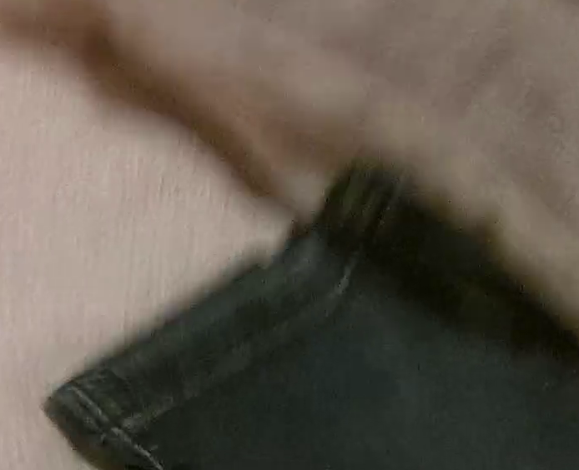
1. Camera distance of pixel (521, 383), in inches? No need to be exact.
Somewhere near 7in.
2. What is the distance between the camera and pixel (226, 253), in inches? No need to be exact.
About 7in.
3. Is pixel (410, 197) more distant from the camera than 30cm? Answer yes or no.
no
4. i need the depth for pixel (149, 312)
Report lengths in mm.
I'd estimate 164mm.
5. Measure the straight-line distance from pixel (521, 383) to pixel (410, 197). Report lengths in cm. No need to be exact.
Estimated: 7cm.
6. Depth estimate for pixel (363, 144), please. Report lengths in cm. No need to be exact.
18cm.
